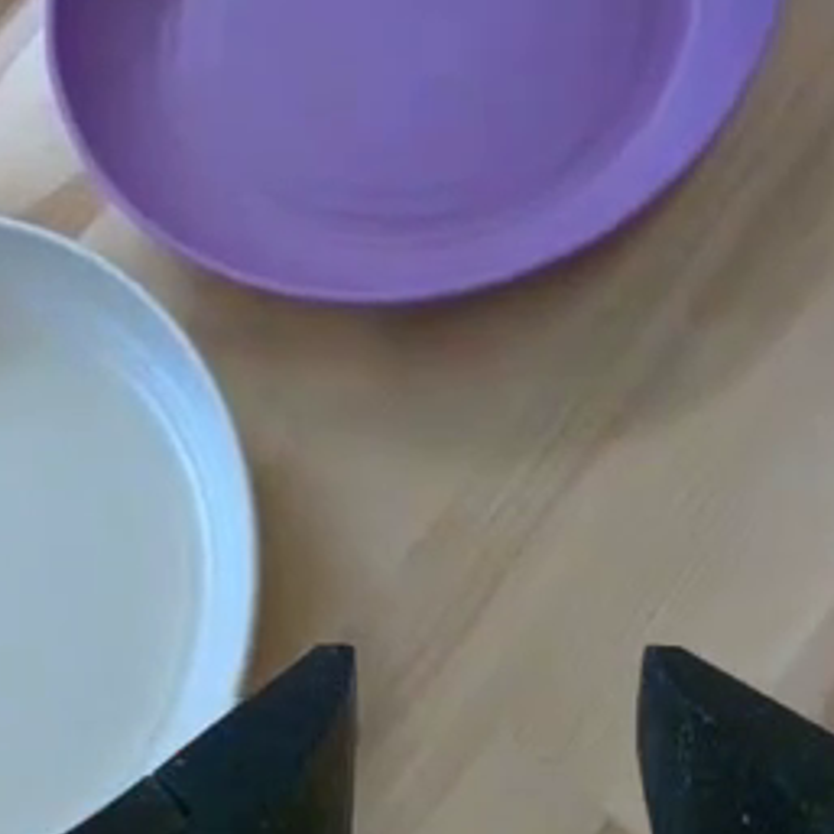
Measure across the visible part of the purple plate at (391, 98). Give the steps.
Physical span ≈ 17.2 cm
Edges: (66, 110), (731, 110)
Apparent span = 731 − 66 = 665 px
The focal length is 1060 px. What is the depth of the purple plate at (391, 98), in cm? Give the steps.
Distance from the camera = focal length × physical span / apparent span = 1060 × 17.2 / 665 = 27.4 cm
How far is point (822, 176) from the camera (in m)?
0.269
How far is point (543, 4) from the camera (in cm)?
28.9
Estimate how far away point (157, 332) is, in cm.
25.8
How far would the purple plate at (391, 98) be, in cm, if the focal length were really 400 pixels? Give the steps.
Distance from the camera = focal length × physical span / apparent span = 400 × 17.2 / 665 = 10.3 cm
